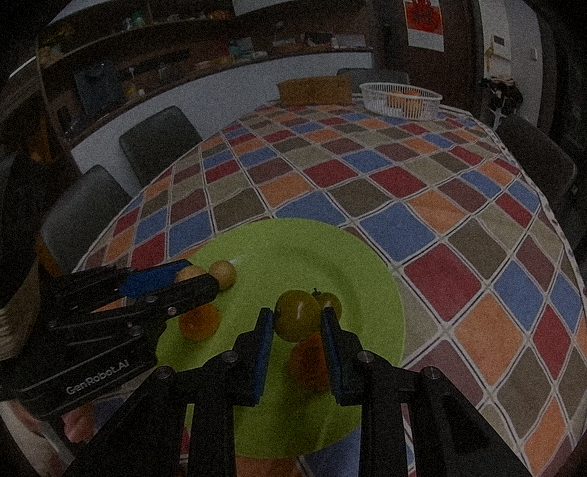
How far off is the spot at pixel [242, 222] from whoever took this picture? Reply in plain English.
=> Looks like 28.2 centimetres.
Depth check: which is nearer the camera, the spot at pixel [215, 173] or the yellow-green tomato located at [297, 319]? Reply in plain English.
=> That would be the yellow-green tomato located at [297, 319].
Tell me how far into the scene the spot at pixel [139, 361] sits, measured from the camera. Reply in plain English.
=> 6.7 centimetres or so.
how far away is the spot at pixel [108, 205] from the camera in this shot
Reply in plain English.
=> 58.9 centimetres.
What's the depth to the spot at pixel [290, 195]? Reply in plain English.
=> About 30.4 centimetres.
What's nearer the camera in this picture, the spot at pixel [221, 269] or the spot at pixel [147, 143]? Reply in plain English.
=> The closer one is the spot at pixel [221, 269].
